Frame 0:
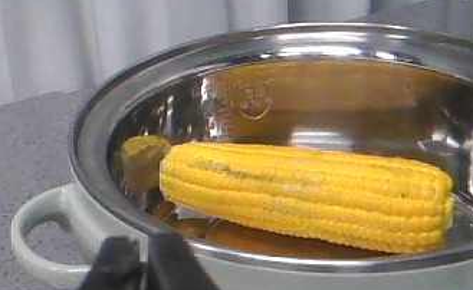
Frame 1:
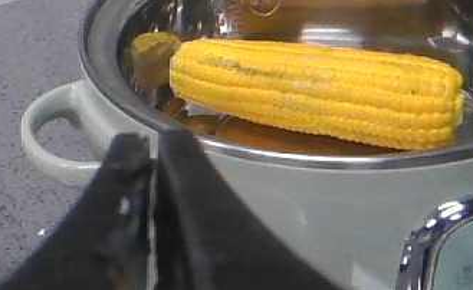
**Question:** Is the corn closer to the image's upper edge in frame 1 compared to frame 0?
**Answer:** Yes.

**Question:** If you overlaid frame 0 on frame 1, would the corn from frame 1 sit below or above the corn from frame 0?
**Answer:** Above.

